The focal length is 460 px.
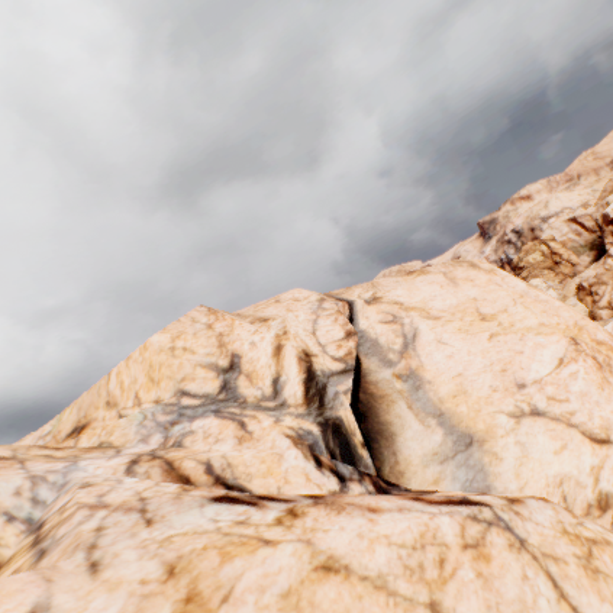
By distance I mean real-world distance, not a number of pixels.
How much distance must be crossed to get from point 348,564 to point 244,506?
1.55 meters

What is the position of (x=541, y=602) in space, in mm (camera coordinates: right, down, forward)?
(2213, 2806, 3922)

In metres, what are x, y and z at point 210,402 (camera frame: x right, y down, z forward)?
(-1.74, 1.83, 8.81)

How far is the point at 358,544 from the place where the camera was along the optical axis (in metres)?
4.29

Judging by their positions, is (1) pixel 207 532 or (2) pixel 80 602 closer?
(2) pixel 80 602

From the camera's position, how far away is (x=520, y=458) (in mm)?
9321

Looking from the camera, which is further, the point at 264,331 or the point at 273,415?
the point at 264,331

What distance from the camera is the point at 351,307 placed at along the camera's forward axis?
41.7 feet

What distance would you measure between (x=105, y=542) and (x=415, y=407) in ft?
24.6

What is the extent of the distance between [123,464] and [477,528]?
15.5ft

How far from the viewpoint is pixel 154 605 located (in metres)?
3.55

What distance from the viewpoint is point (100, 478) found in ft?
19.6

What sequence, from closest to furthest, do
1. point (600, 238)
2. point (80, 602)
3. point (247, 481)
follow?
point (80, 602) → point (247, 481) → point (600, 238)

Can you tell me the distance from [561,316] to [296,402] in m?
8.71

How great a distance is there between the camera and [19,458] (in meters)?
6.84

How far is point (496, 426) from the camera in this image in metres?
9.87

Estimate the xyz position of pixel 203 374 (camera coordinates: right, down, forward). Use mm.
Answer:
(-1948, 1380, 9255)

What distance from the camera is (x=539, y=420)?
9.86 metres

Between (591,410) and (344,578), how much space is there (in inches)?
351

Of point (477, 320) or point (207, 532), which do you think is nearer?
point (207, 532)

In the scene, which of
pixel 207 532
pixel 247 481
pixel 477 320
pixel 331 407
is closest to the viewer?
pixel 207 532

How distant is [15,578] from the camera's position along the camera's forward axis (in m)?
3.71

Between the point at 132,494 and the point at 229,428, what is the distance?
2736 millimetres
